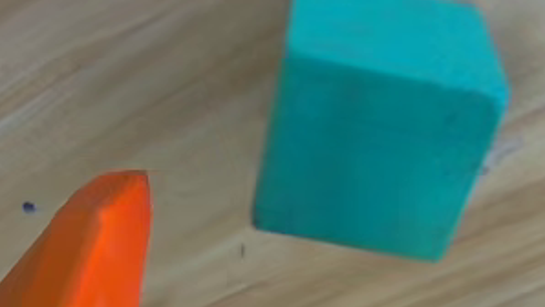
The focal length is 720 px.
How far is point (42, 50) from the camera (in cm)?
16.7
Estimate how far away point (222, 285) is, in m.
0.207
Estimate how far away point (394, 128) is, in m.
0.128
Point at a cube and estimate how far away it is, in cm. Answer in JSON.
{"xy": [379, 119], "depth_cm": 12.7}
